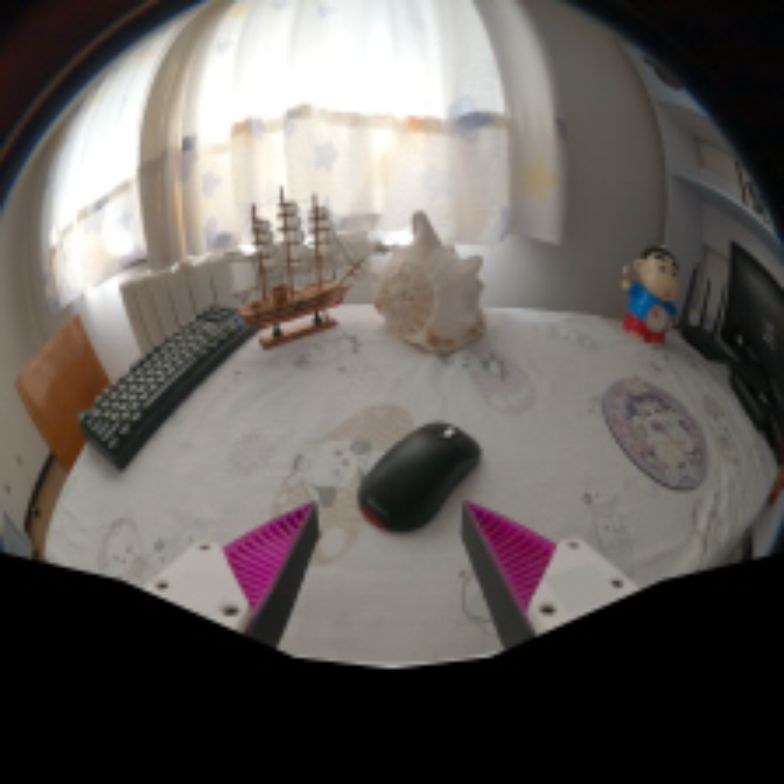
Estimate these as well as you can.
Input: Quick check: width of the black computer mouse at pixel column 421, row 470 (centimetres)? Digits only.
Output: 5.9
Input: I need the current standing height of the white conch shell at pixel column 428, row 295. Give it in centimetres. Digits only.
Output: 15.7
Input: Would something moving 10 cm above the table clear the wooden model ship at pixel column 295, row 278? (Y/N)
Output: N
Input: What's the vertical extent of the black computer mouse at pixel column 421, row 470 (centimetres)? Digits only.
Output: 3.0
